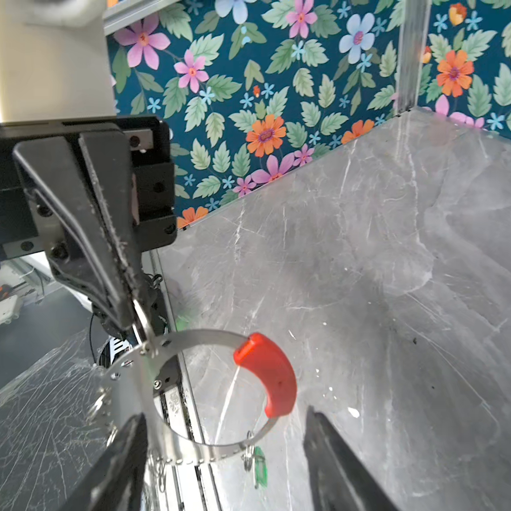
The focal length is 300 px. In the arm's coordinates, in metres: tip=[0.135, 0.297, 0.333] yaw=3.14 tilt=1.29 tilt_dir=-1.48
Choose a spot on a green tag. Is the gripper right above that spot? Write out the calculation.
Green tag: pixel (258, 465)
Spot straight below the gripper: below the picture
Error right in the picture ≈ -0.052 m
Error up in the picture ≈ 0.063 m
Picture right, in the arm's axes = (cos(yaw), sin(yaw)) = (cos(3.14), sin(3.14)) = (-1.000, 0.002)
Picture up, in the arm's axes = (-sin(yaw), cos(yaw)) = (-0.002, -1.000)
Move = error right × picture right + error up × picture up = -0.052 × (-1.000, 0.002) + 0.063 × (-0.002, -1.000) = (0.052, -0.063) m
Target = tip + move = (0.135, 0.297) + (0.052, -0.063) = (0.187, 0.234) m
Length of the move = √(0.052² + (-0.063)²) = 0.082 m
Lined up (within 0.02 m)? 0.082 ≥ 0.02, so no
